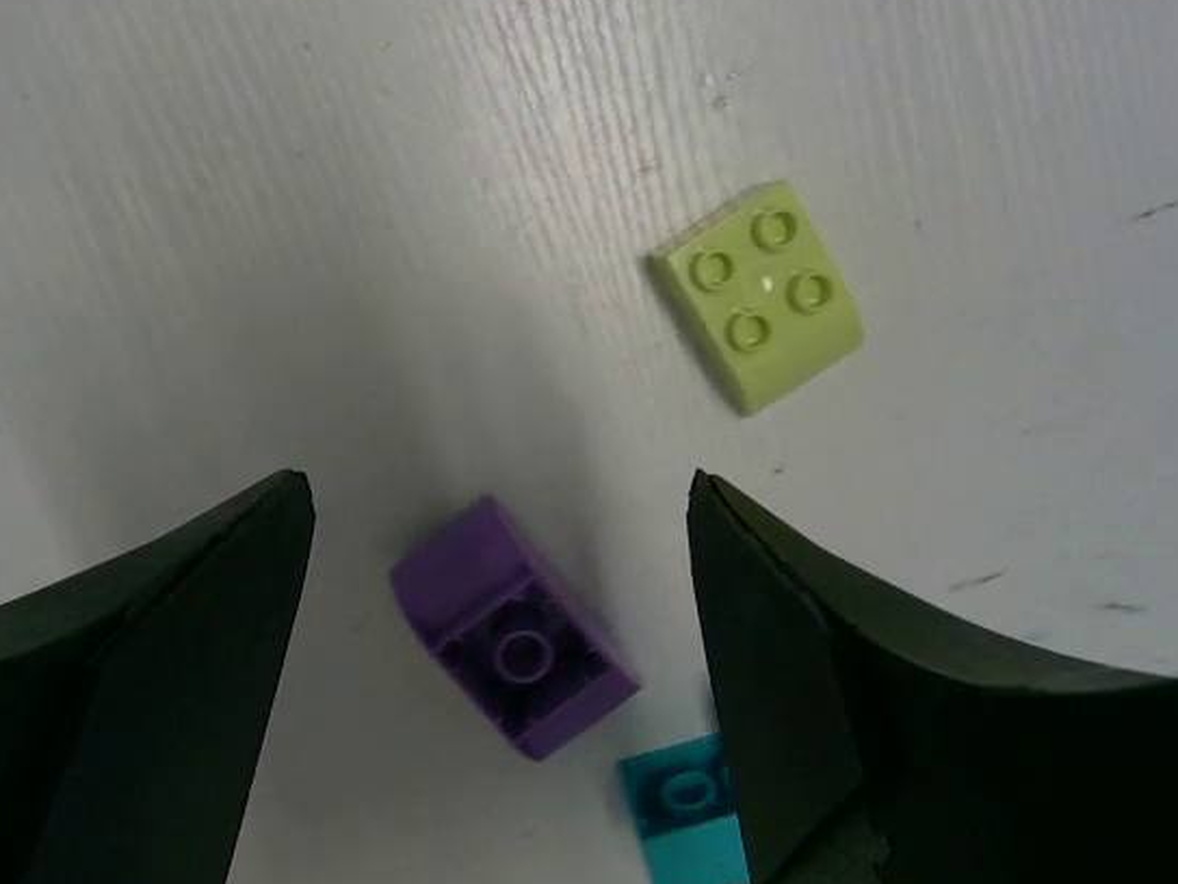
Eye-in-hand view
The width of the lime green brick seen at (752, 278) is 1.3 inches.
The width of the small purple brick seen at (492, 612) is 1.3 inches.
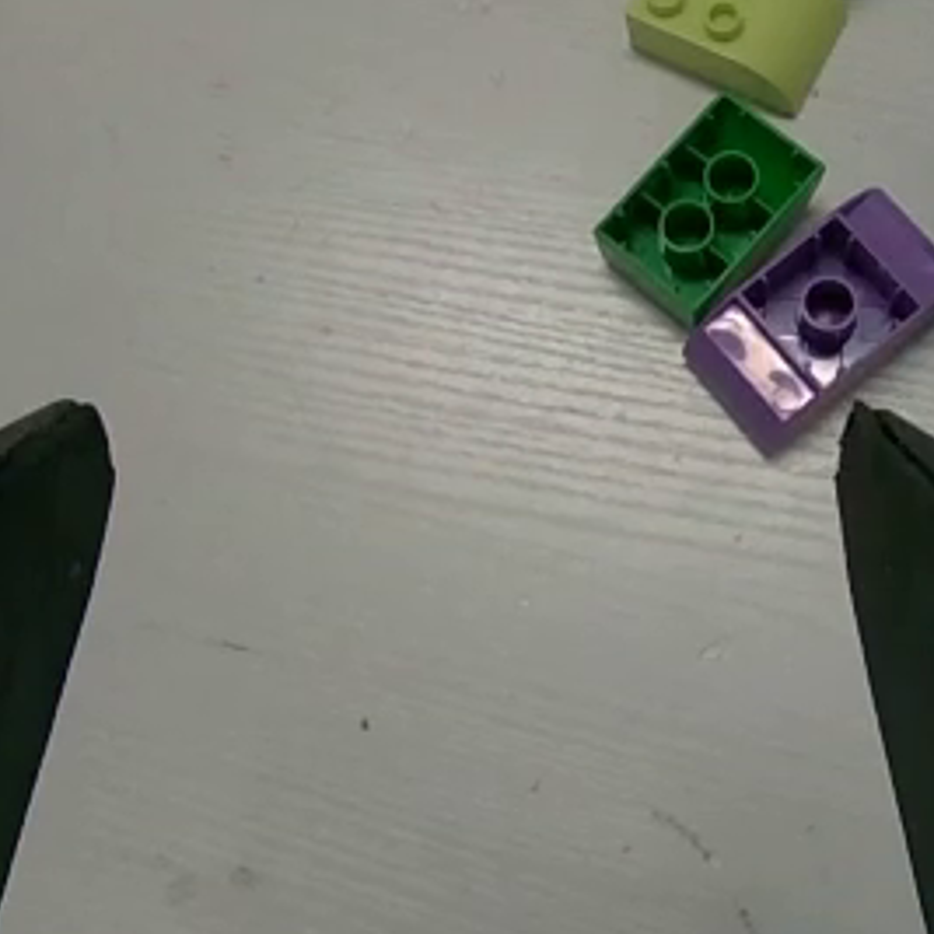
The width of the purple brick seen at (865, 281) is 1.3 inches.
